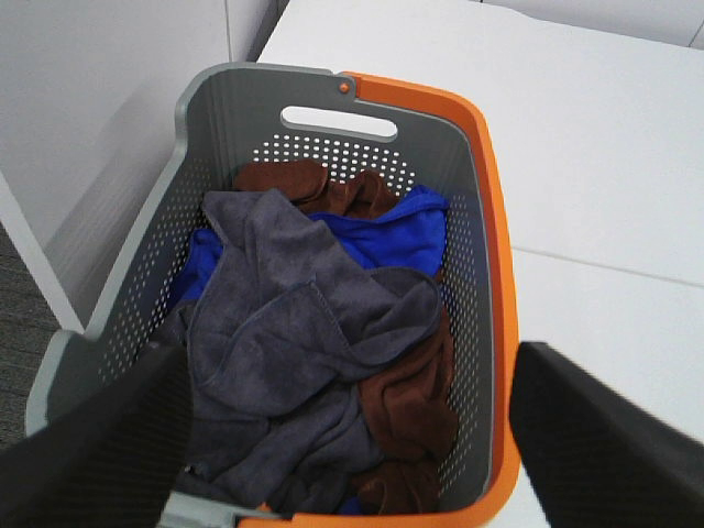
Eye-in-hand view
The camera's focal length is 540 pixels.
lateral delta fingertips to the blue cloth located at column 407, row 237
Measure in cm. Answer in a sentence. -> It's 6.2 cm right.
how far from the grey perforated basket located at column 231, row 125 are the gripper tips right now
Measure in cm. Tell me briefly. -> 44.7 cm.
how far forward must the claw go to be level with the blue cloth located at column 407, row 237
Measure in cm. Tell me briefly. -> About 39.0 cm.
